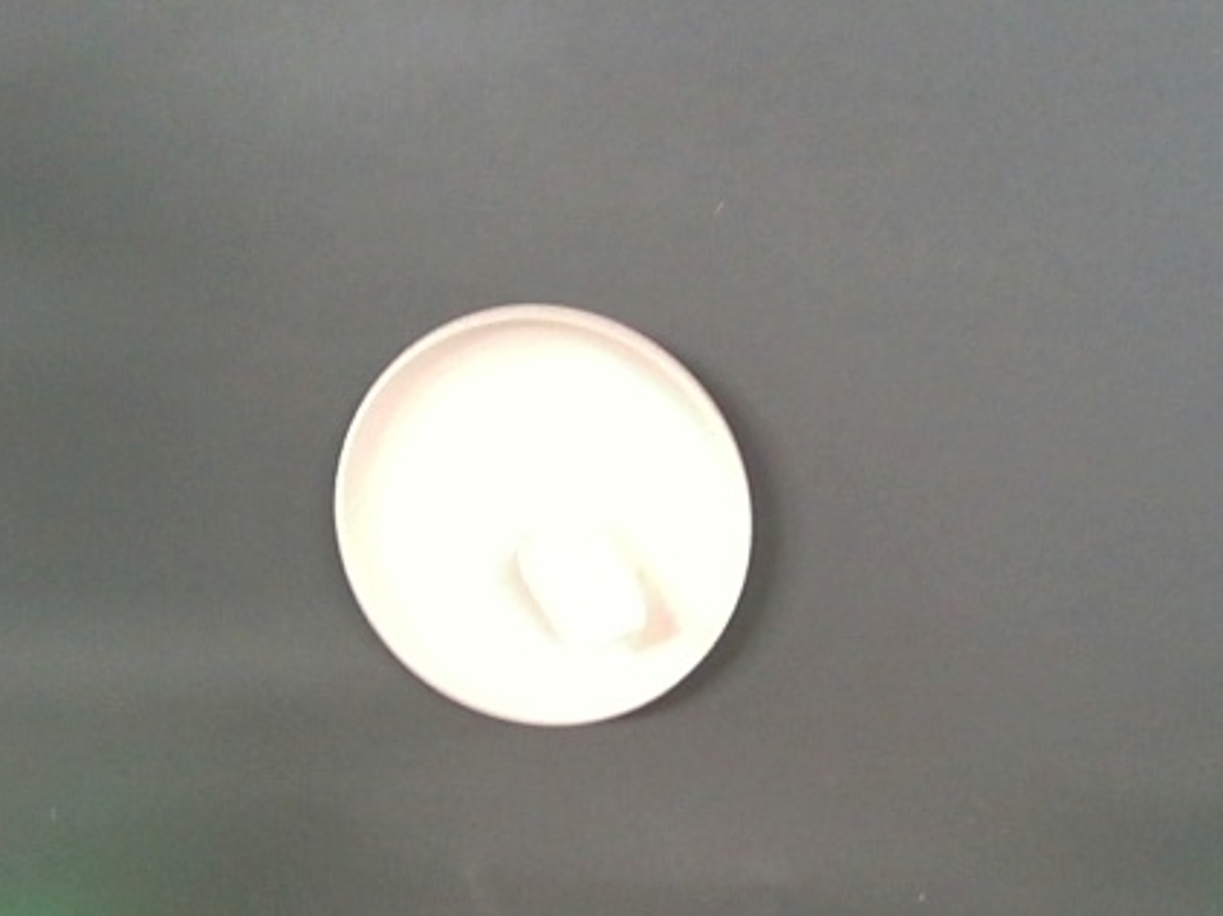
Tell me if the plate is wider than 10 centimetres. Yes.
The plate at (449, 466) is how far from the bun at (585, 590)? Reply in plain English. Around 9.2 centimetres.
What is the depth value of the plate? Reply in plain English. Close to 53.8 centimetres.
